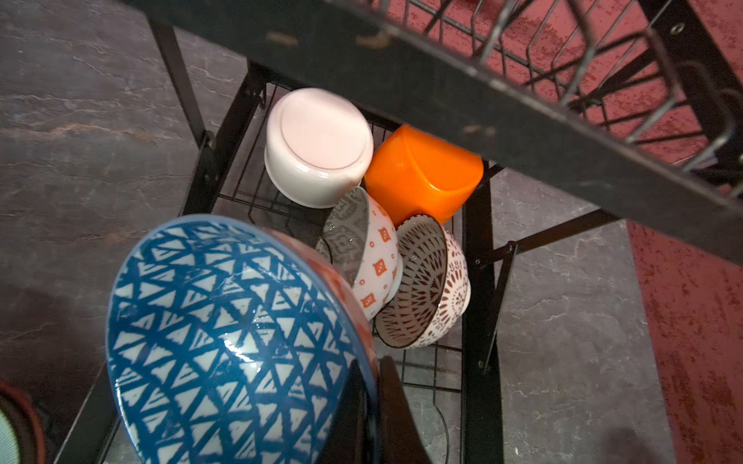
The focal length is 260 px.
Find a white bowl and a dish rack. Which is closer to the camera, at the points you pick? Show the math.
White bowl: at (318, 134), depth ≈ 24.1 cm
Dish rack: at (390, 60), depth ≈ 5.1 cm
Comparison: 5.1 < 24.1
Answer: dish rack
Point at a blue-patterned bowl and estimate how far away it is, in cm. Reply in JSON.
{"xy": [238, 334], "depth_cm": 13.8}
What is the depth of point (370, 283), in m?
0.17
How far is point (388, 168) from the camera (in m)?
0.26
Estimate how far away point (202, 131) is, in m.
0.17
